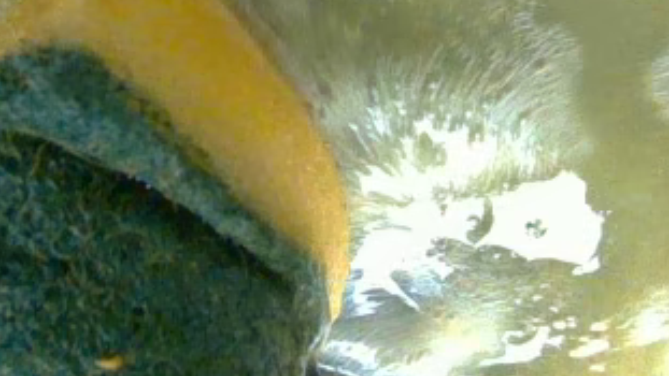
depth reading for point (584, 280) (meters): 0.107
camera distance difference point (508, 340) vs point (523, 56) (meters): 0.021
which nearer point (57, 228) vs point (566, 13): point (57, 228)
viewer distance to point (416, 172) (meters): 0.093
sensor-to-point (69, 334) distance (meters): 0.066
